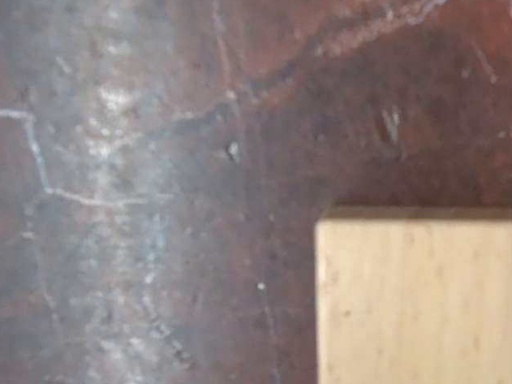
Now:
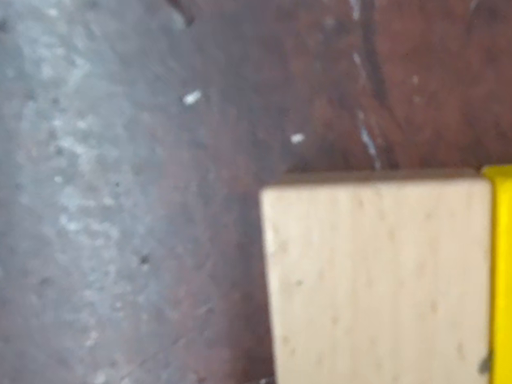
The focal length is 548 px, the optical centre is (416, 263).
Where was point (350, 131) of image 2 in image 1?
out of view
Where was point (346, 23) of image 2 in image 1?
out of view
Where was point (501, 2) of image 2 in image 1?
out of view
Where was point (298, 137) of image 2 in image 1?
hidden
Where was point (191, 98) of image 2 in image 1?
hidden
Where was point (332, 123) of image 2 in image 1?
out of view
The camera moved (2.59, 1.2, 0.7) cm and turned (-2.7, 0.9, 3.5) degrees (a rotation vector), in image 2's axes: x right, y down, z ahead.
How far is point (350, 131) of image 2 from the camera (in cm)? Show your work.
In image 1: out of view, so can't triangulate
Depth by eye ≈ 8.0 cm
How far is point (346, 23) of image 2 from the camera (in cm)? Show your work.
In image 1: out of view, so can't triangulate
Depth by eye ≈ 7.6 cm
